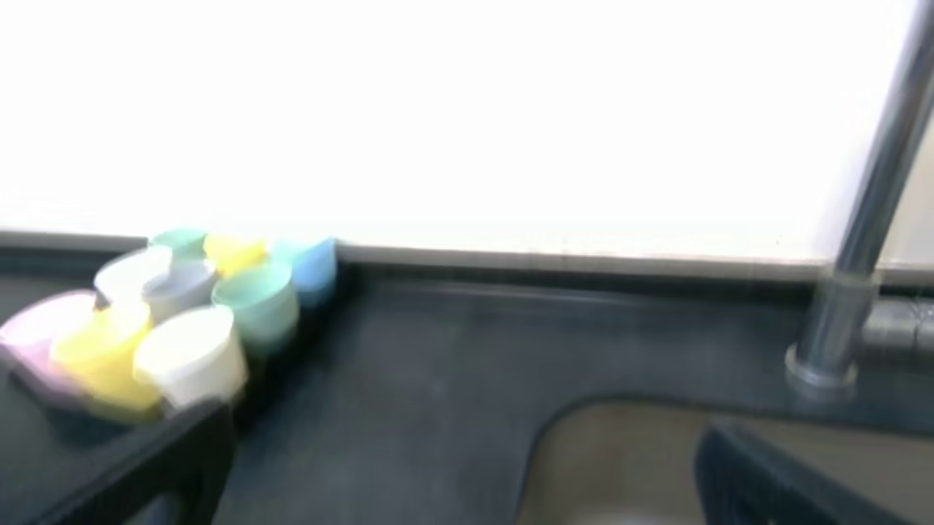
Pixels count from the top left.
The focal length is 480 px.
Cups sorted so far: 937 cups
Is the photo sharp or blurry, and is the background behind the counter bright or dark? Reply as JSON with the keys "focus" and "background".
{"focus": "blurry", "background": "bright"}

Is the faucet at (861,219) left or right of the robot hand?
To bring the tool in line with the faucet at (861,219), nudge it right.

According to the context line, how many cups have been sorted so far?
So far, 937 cups have been sorted.

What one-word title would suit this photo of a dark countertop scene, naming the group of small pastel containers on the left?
Cups

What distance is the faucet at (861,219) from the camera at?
Along the camera's viewing axis, the faucet at (861,219) is 0.329 m out.

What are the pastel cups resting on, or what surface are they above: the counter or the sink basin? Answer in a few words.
Above the dark counter

